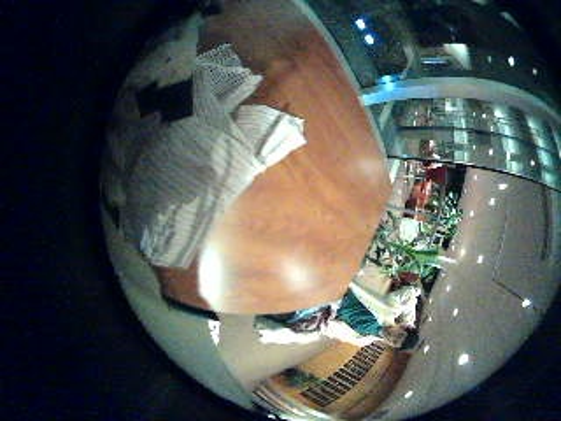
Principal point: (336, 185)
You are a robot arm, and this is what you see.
which one is more distant the wooden table located at column 298, row 228 or point column 267, row 149 The wooden table located at column 298, row 228 is further away.
In terms of distance from the camera, by what margin does point column 421, row 88 exceed point column 312, row 197 (cm)? 18.1 centimetres behind.
how far is the wooden table located at column 298, row 228 from point column 267, row 149 in real life
[cm] About 16.8 centimetres apart.
